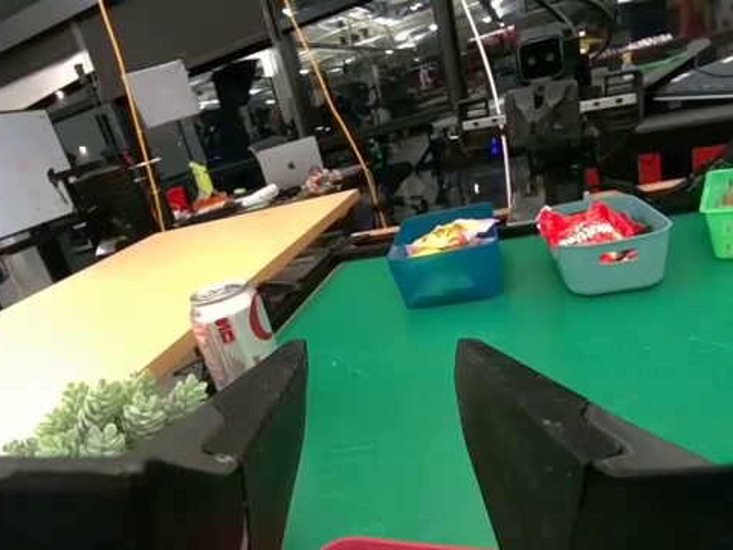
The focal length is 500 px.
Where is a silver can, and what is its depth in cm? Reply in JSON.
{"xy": [231, 323], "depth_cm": 42.0}
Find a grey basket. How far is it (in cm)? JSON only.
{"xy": [593, 277], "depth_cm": 48.2}
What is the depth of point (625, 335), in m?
0.42
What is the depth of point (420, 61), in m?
2.94
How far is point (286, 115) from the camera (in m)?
2.85
